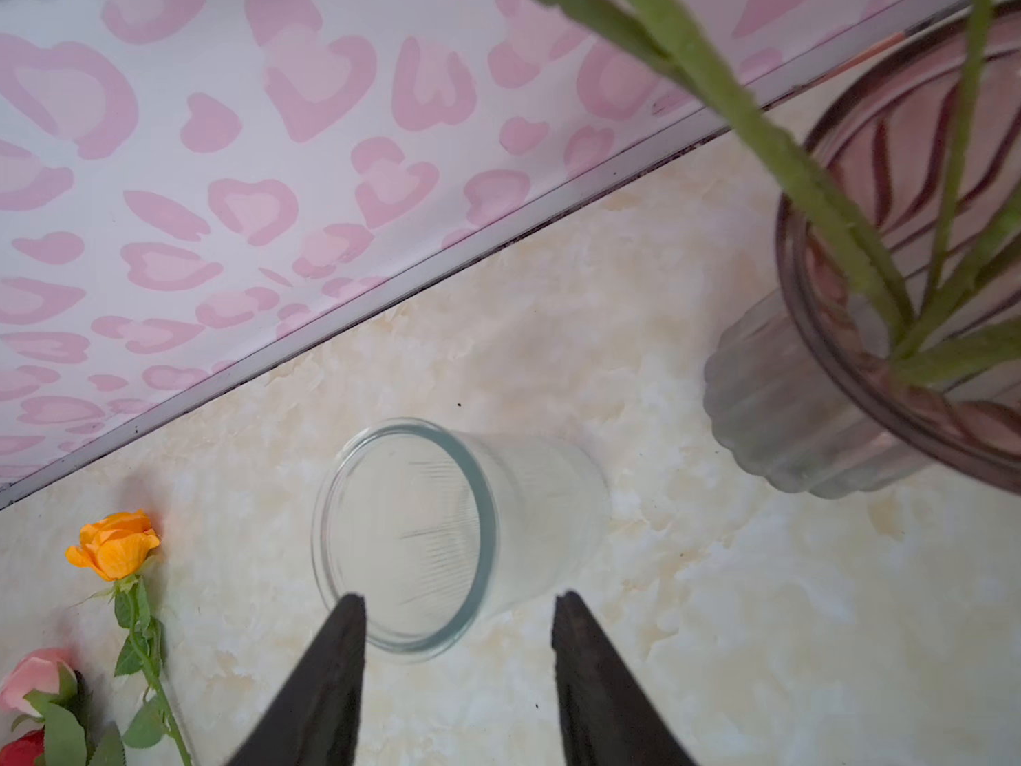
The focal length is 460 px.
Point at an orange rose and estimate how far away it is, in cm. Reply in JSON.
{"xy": [117, 541], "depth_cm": 42.1}
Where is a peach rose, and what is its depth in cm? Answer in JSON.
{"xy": [39, 670], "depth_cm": 43.4}
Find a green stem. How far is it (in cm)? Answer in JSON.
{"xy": [951, 206], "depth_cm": 11.9}
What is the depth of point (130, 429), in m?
0.536
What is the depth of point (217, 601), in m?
0.414
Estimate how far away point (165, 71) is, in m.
0.230
